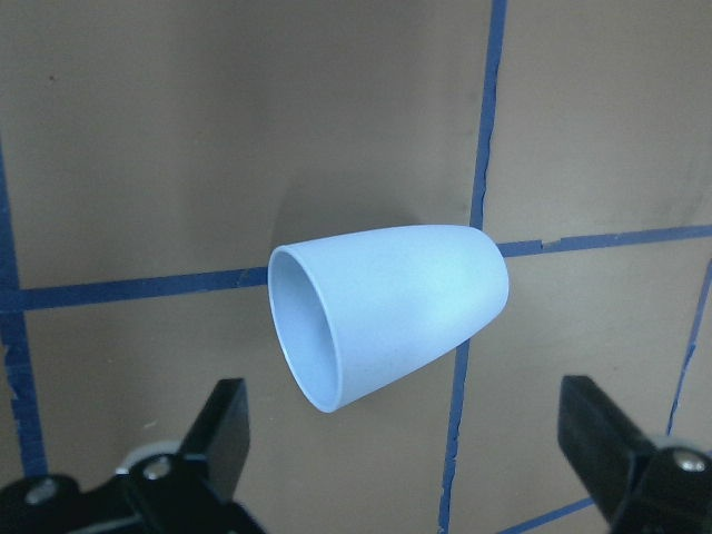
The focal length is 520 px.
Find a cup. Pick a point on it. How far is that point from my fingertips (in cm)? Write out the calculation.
Where the fingertips would meet: pixel (402, 391), depth ≈ 15.9 cm
Cup: pixel (369, 305), depth ≈ 21.4 cm
Forward = object depth - fingertip depth = 21.4 - 15.9 = 5.5 cm
Right of the fingertips ≈ -0.9 cm
Down from the fingertips ≈ -2.2 cm
Total distance = sqrt(forward^2 + right^2 + down^2) = sqrt(5.5^2 + (-0.9)^2 + (-2.2)^2) = 6.0 cm
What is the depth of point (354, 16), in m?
0.251
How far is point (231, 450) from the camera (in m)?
0.130
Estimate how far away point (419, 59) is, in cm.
27.1
